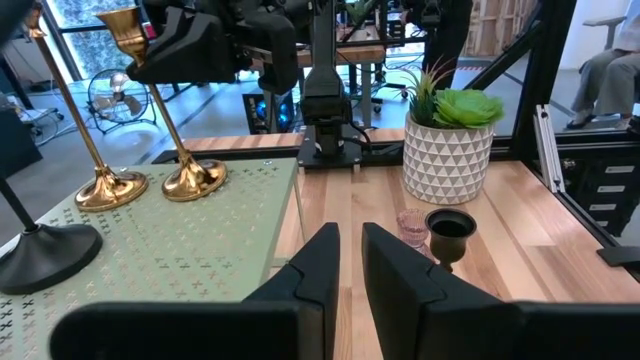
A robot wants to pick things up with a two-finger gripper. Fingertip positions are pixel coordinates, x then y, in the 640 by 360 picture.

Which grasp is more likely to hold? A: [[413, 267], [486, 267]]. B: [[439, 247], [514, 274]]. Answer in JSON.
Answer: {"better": "A", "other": "finger_hits_object"}

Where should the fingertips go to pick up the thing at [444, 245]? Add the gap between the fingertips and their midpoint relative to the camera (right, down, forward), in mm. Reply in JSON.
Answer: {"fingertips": [[407, 245], [486, 260]], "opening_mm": 56, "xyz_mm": [91, 51, 238]}

